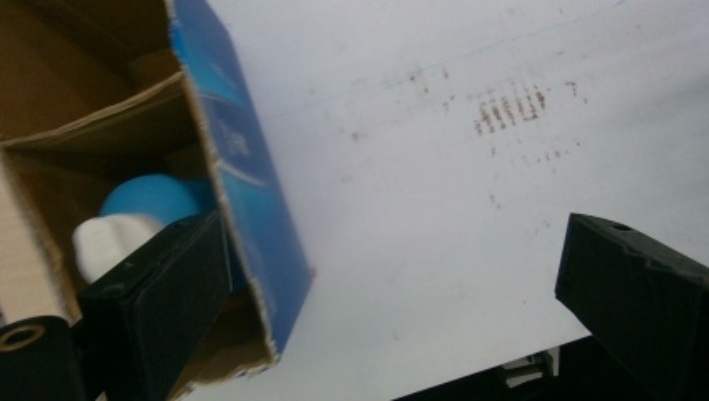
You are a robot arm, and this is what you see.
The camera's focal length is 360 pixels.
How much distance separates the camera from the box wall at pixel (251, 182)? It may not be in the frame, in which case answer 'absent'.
The box wall at pixel (251, 182) sits 23.5 cm from the camera.
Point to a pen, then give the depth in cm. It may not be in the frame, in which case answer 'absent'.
absent
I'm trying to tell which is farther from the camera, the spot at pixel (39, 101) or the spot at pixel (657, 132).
Depth comparison of the spot at pixel (39, 101) and the spot at pixel (657, 132): the farther is the spot at pixel (657, 132).
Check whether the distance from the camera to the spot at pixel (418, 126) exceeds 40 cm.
no
